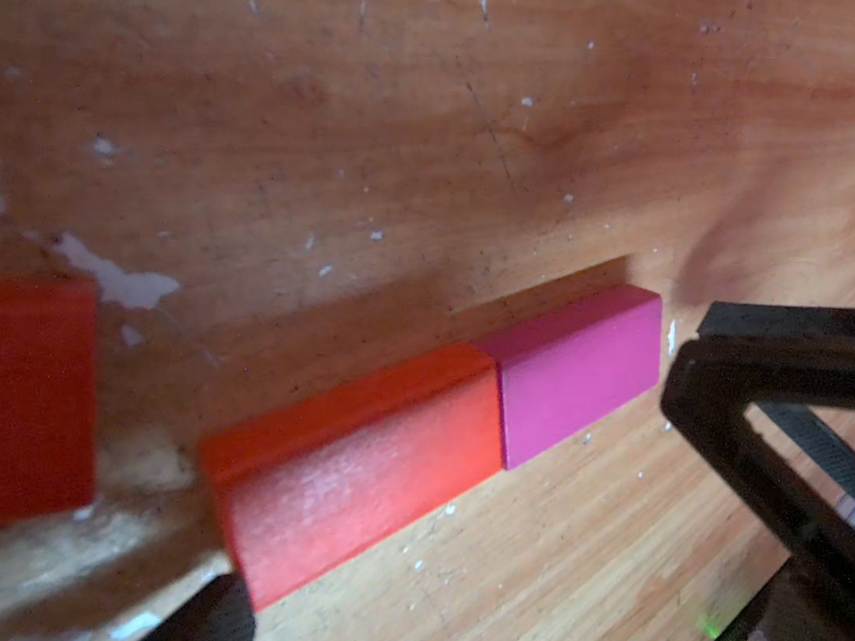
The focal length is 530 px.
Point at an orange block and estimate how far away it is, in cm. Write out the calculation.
Pixel: (326, 474)
Endpoints: (222, 529), (498, 409)
Size in pixels = sqrt((498 - 222)**2 + (529 - 409)**2) = 301 px
Real size ~ 5.7 cm
Distance from the camera = focal length * real size / size in pixels = 530 * 5.7 / 301 = 10.0 cm
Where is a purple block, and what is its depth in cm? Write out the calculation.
Pixel: (579, 358)
Endpoints: (555, 311), (596, 419)
Size in pixels = sqrt((596 - 555)**2 + (419 - 311)**2) = 116 px
Real size ~ 3.0 cm
Distance from the camera = focal length * real size / size in pixels = 530 * 3.0 / 116 = 13.7 cm
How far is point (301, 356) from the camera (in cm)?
10.5
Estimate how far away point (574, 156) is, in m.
0.140
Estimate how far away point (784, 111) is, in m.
0.204
